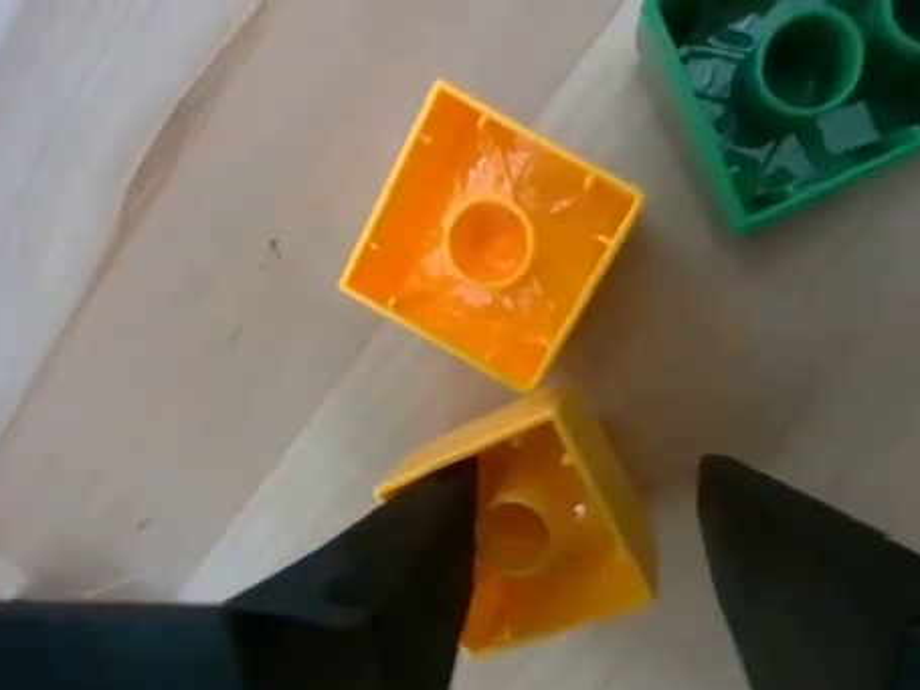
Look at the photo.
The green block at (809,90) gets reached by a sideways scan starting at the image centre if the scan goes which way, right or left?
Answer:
Right
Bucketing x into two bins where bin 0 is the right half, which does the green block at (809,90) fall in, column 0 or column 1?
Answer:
Column 0
